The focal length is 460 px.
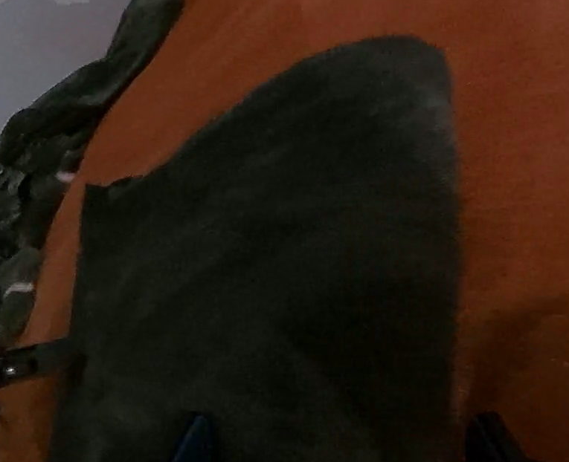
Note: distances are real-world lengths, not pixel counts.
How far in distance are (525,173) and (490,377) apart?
2.60 inches

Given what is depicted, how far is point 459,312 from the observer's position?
0.423 ft

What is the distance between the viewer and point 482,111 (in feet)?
0.511

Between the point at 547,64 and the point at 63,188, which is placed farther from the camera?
the point at 63,188

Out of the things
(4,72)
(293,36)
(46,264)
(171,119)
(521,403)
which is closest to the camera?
(521,403)

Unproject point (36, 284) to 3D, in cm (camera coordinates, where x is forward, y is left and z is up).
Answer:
(65.6, 40.0, -7.1)

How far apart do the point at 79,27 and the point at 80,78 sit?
53.9 cm

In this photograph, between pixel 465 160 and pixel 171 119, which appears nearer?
pixel 465 160

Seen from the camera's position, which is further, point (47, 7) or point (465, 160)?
point (47, 7)

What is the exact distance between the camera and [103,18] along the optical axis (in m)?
1.132

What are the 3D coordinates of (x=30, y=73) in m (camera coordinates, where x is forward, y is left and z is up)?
(1.017, 0.666, 0.428)

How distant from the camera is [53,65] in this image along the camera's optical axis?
3.472 ft

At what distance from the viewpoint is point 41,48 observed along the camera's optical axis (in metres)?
1.030

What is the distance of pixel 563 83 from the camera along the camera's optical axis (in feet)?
0.437

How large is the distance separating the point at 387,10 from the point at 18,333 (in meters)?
0.687

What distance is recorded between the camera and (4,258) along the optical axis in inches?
28.68

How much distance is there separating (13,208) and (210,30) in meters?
0.489

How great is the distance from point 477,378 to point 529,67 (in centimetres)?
11.6

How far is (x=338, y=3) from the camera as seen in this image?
279mm

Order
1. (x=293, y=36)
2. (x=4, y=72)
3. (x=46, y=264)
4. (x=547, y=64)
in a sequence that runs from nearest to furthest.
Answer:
(x=547, y=64) < (x=293, y=36) < (x=46, y=264) < (x=4, y=72)

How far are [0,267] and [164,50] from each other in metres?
0.468

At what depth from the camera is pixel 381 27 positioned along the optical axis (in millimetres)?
229

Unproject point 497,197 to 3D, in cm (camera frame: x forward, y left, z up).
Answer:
(13.7, -6.8, 1.2)
